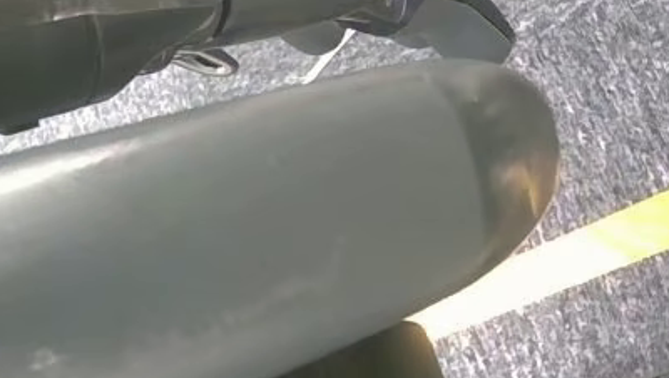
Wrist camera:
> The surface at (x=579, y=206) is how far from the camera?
63.4 cm, roughly.
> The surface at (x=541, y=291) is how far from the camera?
64.6 cm, roughly.
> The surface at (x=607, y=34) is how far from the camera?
63.7 cm, roughly.
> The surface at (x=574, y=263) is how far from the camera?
63.2 cm, roughly.
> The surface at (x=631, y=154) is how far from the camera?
61.3 cm, roughly.
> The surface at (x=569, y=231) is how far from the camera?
63.7 cm, roughly.
